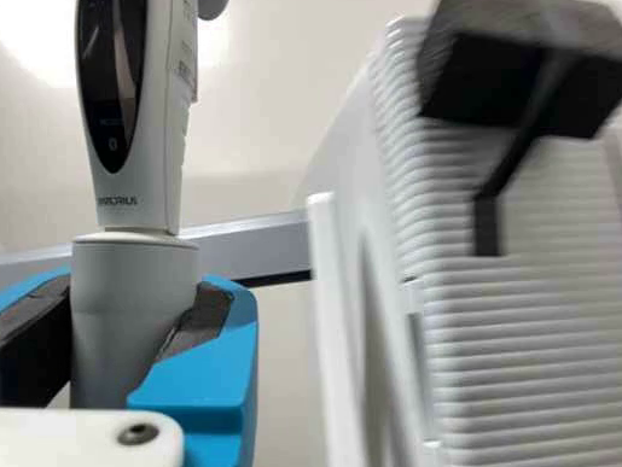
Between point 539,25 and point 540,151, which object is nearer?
point 539,25

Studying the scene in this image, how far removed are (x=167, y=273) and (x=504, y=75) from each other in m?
0.22

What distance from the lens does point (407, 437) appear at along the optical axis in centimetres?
31.7

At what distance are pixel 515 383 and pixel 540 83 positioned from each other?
0.15m

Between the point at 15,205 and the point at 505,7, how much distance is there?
4.019ft

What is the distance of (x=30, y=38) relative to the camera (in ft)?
4.32

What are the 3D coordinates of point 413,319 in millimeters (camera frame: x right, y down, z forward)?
(59, 50, 304)

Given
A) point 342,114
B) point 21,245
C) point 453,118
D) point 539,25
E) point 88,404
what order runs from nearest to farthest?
1. point 88,404
2. point 539,25
3. point 453,118
4. point 342,114
5. point 21,245

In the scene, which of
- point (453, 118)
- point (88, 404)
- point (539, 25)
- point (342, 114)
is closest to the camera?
point (88, 404)

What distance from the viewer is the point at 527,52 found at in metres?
0.26

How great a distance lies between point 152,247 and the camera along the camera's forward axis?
0.11 m

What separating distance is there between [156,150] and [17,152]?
4.329 feet

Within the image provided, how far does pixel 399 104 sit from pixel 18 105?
48.93 inches

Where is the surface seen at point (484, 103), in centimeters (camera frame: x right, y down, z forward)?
(9.3, -7.0, 28.6)

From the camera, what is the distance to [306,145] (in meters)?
1.17

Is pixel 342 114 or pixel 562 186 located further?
pixel 342 114

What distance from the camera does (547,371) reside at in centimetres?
28.3

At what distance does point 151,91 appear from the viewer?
4.30 inches

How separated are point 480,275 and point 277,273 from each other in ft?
0.45

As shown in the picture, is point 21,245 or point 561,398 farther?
point 21,245

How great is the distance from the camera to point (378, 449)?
0.37 m

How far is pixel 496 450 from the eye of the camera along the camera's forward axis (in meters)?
0.27

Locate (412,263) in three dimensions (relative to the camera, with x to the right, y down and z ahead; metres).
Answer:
(0.059, 0.018, 0.305)
